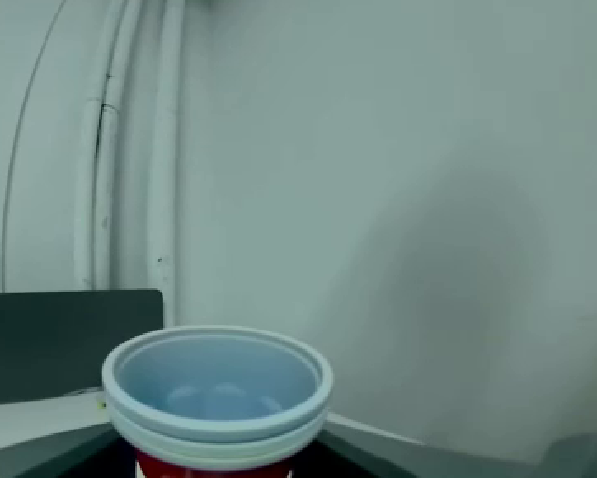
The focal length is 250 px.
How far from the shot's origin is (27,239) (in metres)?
0.39

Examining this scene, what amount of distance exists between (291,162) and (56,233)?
667mm

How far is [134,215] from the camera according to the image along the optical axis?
648mm

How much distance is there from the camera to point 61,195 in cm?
47.9

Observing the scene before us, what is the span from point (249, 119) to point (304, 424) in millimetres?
945

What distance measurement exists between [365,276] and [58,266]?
0.75 metres

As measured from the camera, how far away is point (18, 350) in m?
0.26

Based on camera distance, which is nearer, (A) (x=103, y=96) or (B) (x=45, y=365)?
(B) (x=45, y=365)

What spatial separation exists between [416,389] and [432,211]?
347 mm

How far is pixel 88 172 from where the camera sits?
48.8cm

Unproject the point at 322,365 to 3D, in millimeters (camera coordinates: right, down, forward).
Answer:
(9, 38, 72)

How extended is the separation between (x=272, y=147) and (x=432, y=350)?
67.1 centimetres

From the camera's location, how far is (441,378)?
432 millimetres

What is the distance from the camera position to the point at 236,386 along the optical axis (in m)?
0.08

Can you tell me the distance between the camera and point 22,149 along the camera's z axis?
405mm

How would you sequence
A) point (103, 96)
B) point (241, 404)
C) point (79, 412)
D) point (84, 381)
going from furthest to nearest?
point (103, 96), point (84, 381), point (79, 412), point (241, 404)

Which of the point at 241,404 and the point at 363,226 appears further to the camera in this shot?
the point at 363,226

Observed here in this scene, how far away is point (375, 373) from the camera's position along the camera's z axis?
50.5 centimetres

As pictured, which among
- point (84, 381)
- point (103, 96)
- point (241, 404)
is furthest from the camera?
point (103, 96)

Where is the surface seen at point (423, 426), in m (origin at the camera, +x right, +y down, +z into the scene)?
(0.281, 0.352, 0.422)

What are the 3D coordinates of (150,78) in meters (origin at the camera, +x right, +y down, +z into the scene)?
(-0.482, -0.627, 0.774)

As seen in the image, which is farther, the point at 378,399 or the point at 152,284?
the point at 152,284

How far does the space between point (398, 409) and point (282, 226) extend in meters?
0.53
